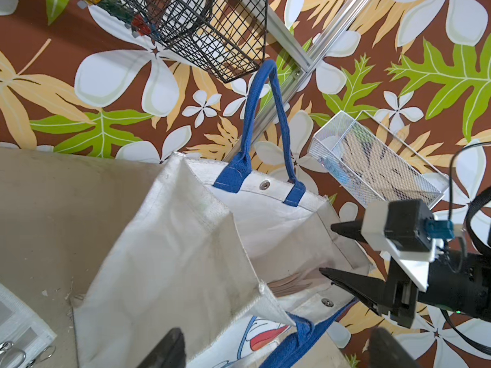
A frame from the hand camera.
From this vantage point, how far off is the bag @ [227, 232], in m? Roughly is fine. Number only.

0.23

how far left or right do the fingers have to go to be in line with the bag
(Unit: m) Roughly is fine. Number only. Positive means left.

0.04

